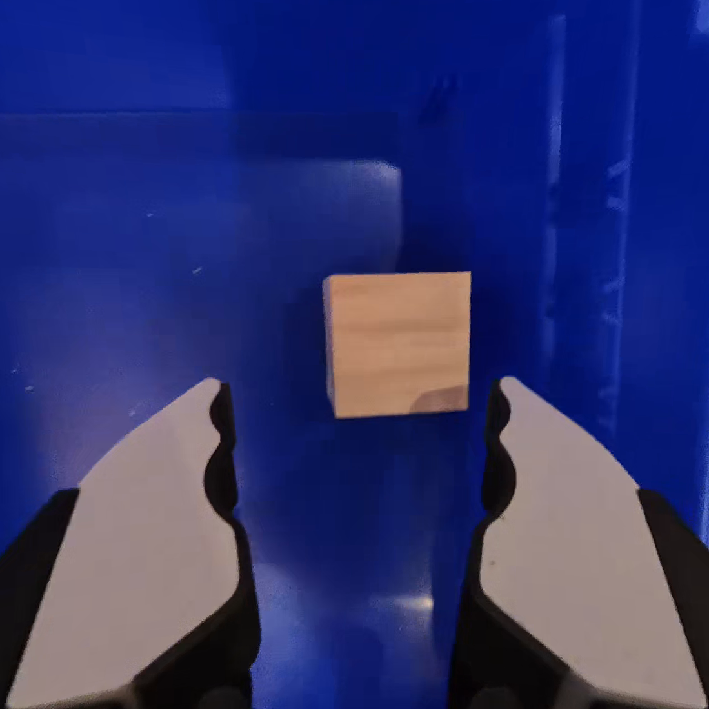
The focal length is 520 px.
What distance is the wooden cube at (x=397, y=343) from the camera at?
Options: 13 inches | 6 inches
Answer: 6 inches
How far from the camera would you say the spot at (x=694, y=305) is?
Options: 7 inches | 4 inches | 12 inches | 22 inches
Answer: 4 inches
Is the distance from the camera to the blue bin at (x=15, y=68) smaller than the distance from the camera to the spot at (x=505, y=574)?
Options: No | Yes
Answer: No
